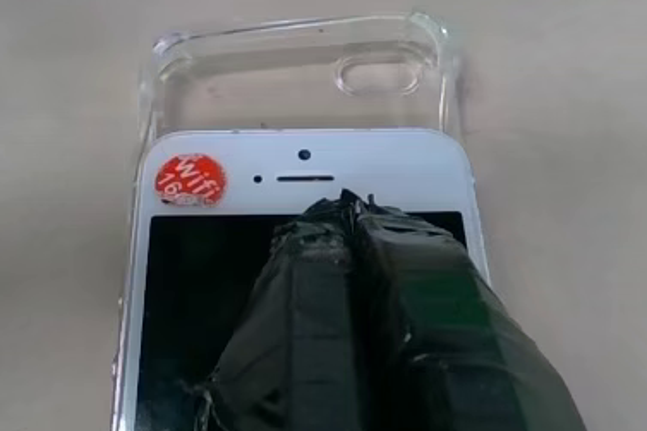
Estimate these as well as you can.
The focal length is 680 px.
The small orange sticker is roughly 0.012 m across.
